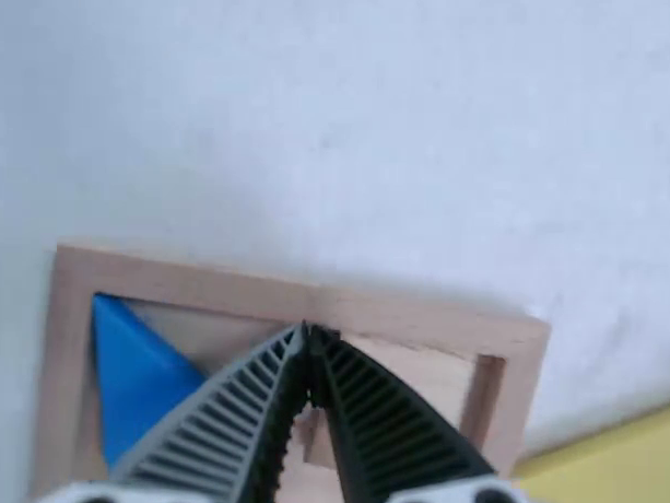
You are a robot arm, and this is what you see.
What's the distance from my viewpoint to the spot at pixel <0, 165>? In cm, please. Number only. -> 11.6
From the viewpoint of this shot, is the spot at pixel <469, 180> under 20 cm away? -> Yes.
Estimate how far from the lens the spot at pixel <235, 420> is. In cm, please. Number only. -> 9.1
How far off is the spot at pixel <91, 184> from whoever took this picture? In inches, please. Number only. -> 4.6
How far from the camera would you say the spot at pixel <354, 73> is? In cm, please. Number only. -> 11.6
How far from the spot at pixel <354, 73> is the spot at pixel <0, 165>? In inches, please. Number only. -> 3.4
